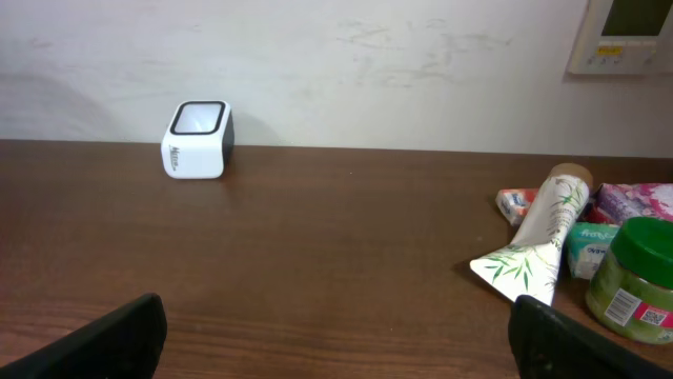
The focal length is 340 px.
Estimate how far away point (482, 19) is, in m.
0.524
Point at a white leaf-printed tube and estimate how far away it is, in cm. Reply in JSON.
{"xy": [517, 268], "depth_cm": 31.4}
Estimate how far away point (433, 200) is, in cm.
47.7
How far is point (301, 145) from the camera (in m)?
0.643
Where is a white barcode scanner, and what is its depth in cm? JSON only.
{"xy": [197, 143], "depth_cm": 50.4}
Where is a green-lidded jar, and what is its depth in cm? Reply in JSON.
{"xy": [629, 295], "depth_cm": 26.7}
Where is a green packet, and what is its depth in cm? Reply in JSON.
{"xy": [590, 237], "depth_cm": 35.5}
